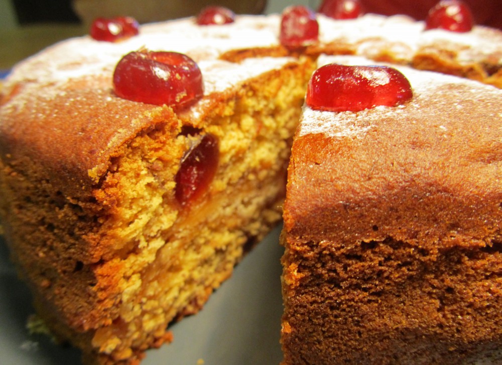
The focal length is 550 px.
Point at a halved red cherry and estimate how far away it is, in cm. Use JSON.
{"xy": [356, 87], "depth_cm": 10.6}
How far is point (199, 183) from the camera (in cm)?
12.2
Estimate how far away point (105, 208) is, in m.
0.102
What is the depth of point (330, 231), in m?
0.093
